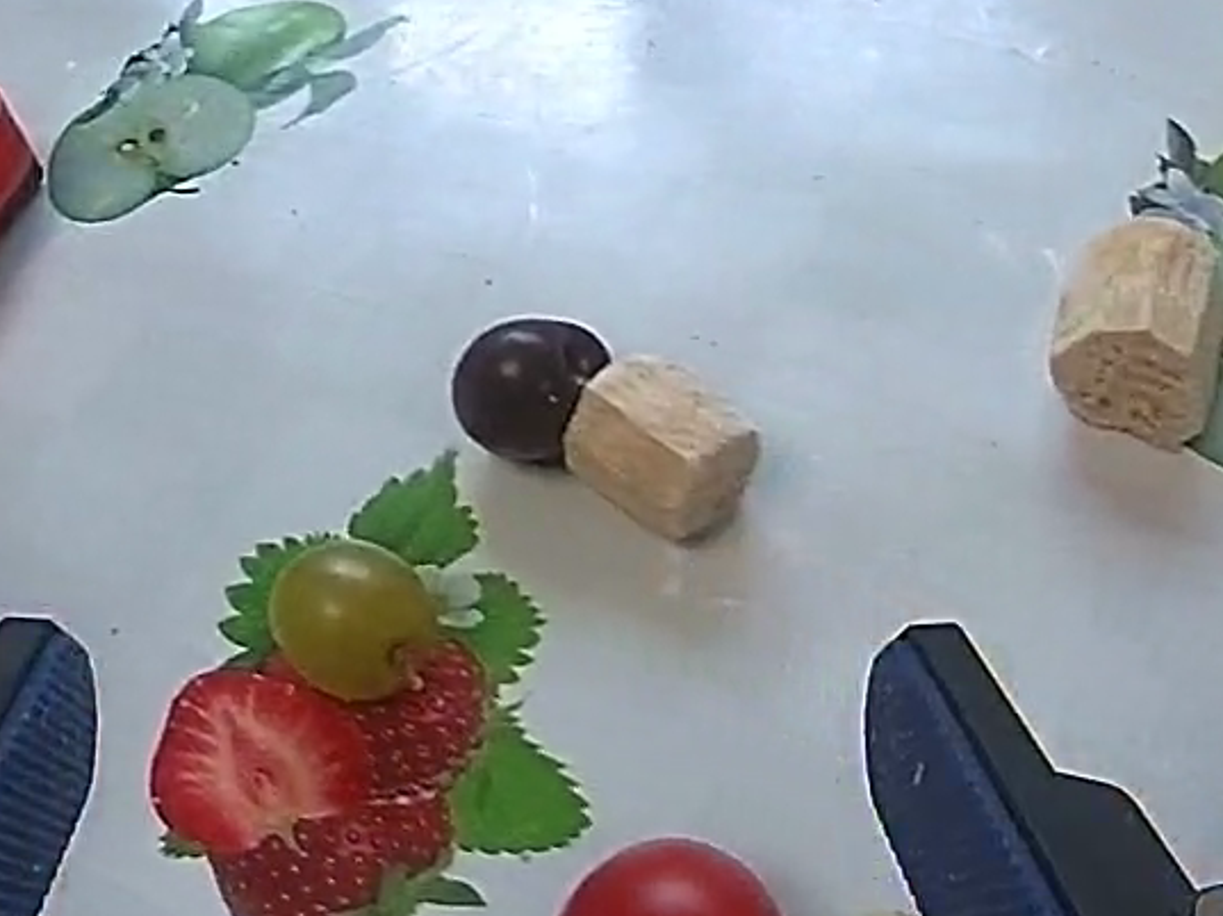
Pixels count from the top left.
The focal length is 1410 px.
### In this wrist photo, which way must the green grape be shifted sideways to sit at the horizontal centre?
right

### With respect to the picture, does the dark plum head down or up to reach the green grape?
down

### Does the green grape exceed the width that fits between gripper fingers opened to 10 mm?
yep

